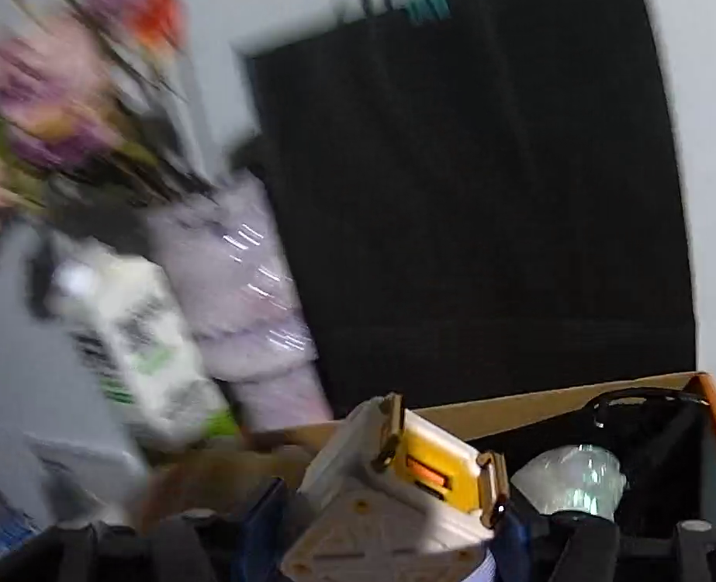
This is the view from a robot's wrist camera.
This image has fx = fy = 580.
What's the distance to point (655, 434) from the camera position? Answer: Point (655, 434) sits about 24.8 centimetres away.
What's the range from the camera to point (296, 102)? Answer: About 34.1 centimetres.
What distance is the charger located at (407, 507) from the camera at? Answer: Close to 10.7 centimetres.
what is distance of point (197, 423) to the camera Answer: It's 48.3 centimetres away.
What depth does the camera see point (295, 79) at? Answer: Its depth is about 33.6 centimetres.
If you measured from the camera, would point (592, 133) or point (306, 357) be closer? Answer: Point (592, 133) is nearer the lens.
